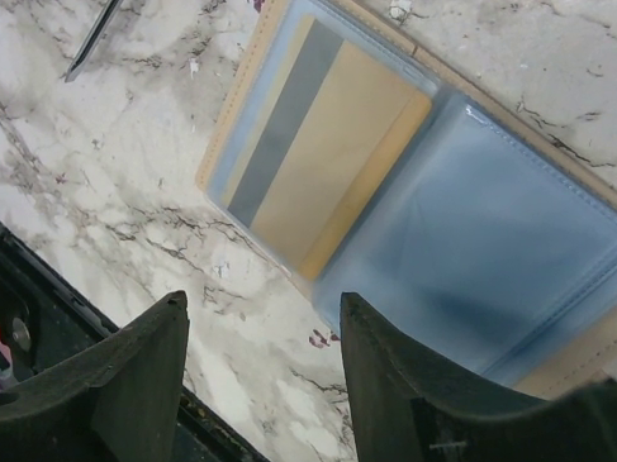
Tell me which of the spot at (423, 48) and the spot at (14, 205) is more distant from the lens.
spot at (14, 205)

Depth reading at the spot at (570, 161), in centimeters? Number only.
14.0

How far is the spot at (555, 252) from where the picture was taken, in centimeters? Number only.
13.9

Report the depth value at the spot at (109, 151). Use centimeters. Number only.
27.6

